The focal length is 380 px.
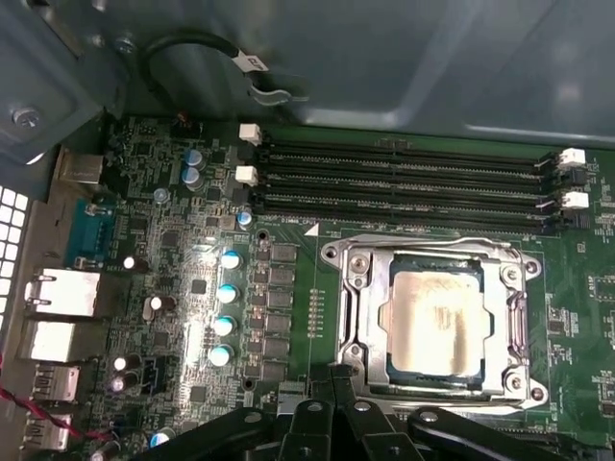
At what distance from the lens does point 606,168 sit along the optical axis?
7.40 inches

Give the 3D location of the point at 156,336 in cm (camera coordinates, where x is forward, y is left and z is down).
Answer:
(16.7, 6.6, 4.5)

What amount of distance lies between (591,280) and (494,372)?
0.219 feet

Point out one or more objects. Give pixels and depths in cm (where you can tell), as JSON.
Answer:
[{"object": "black cable", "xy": [192, 38]}, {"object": "thin metal lever", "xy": [423, 240], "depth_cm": 17.7}, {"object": "cpu cover", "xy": [370, 317], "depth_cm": 16.6}]

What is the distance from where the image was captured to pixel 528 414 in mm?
164

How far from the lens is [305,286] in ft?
0.569

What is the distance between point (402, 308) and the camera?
0.542 feet

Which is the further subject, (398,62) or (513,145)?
(513,145)

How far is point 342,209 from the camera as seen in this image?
18.0cm

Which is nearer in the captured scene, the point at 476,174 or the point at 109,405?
the point at 109,405

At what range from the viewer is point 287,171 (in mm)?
181

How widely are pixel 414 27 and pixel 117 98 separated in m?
0.112

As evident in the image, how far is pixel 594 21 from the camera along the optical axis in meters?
0.116

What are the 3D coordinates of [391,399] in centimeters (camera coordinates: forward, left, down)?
(16.0, -3.7, 6.9)

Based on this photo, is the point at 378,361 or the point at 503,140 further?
the point at 503,140

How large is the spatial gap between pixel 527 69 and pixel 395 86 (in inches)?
1.91

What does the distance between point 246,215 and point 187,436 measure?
97mm

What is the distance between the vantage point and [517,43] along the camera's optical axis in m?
0.127
